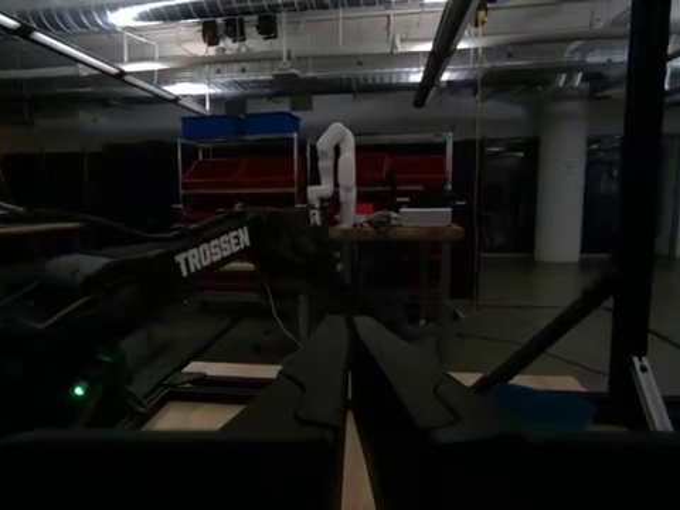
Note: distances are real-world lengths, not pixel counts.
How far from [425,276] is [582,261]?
3.687 m

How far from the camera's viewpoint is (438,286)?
10.052 ft

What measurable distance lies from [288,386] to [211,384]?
0.806 m

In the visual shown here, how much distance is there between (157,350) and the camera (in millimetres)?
3268

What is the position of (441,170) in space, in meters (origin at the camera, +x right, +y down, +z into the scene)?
(0.853, -0.714, 3.966)

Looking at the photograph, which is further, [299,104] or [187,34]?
[299,104]

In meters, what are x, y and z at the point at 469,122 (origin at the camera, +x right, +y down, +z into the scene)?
(1.461, -1.501, 5.314)

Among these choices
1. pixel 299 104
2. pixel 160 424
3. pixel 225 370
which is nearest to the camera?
pixel 160 424

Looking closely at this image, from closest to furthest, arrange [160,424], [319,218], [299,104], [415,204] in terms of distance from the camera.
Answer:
[160,424]
[319,218]
[415,204]
[299,104]

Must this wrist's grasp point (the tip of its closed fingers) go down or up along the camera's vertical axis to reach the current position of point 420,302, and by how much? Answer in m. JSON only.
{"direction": "down", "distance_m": 0.292}

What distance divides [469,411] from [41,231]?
3.992 meters

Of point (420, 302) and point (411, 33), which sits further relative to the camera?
point (411, 33)

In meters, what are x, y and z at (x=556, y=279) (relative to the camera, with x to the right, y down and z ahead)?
(2.392, 0.278, 5.247)

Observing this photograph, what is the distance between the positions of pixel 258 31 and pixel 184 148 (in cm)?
128.4

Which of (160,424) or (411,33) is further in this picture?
(411,33)

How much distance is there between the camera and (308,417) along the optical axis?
0.199ft

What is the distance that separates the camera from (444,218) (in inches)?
105.76

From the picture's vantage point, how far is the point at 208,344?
10.770ft

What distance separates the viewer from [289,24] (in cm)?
432.5

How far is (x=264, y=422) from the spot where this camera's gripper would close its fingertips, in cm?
5.2

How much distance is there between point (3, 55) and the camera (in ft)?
14.288

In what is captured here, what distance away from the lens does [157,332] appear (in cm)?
367.0

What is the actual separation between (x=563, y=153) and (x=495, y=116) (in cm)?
87.1

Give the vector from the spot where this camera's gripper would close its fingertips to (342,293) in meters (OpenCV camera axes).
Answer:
(-0.001, 0.029, 0.472)

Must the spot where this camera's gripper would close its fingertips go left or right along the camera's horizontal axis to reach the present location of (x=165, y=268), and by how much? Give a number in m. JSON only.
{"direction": "left", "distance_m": 0.139}

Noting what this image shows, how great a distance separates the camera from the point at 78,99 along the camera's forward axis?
4.855 m

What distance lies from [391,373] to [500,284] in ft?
17.481
